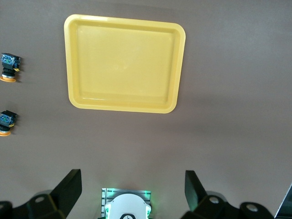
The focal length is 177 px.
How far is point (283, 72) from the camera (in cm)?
56.2
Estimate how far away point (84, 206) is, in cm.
72.3
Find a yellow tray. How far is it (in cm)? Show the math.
Location: (123, 64)
Opposite edges: (66, 60), (180, 70)
Span in the image = sqrt((180 - 66)**2 + (70 - 60)**2) = 114 px
Actual span ~ 33.2 cm
Distance = focal length * actual span / span in the image = 177 * 33.2 / 114 = 51.5 cm
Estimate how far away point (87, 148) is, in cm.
63.1
